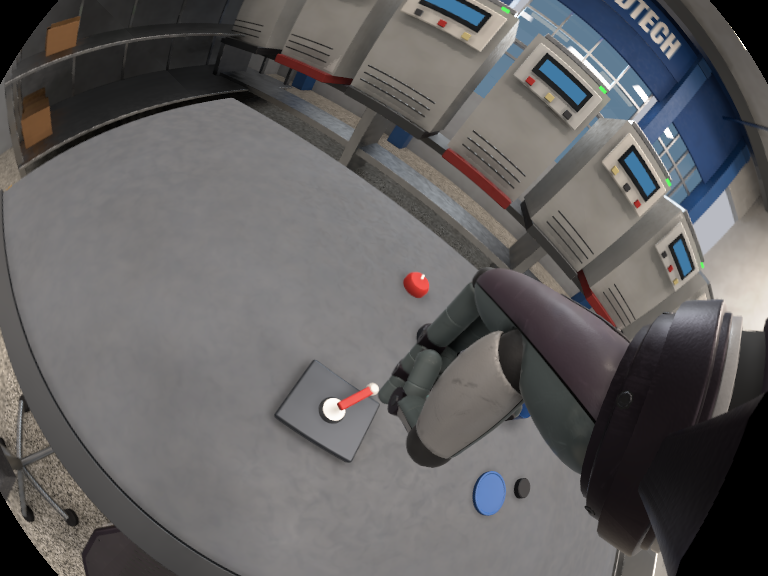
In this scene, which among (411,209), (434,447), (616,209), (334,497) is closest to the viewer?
(434,447)

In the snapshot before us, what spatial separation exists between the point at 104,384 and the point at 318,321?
1.341 feet

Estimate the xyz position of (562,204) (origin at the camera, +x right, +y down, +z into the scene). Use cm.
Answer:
(126.5, -59.2, 149.3)

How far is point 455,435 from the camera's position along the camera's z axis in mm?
80

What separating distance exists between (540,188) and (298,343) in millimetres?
2204

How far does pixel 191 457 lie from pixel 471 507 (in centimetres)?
52.0

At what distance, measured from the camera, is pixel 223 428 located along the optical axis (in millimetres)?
292

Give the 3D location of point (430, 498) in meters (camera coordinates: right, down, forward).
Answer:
(0.086, 0.389, 0.370)

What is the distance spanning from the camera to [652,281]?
138.9 centimetres

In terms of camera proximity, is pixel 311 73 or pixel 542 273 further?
pixel 542 273

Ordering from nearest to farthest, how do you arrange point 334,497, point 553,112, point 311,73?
point 334,497
point 553,112
point 311,73

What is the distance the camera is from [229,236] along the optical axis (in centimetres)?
47.6

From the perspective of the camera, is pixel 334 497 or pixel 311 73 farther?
pixel 311 73

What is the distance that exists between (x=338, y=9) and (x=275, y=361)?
2334 mm

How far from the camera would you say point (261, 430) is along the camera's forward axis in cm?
32.1

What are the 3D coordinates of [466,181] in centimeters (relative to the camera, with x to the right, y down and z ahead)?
(130.6, -168.6, 377.6)

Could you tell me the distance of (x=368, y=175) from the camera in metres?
2.585

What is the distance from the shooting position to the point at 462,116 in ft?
10.421

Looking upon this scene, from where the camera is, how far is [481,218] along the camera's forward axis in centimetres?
357.9

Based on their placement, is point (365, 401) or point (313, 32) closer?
point (365, 401)

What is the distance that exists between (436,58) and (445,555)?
2.238 meters

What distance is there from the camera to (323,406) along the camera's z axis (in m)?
0.362

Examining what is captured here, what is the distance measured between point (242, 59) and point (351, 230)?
354.8 cm
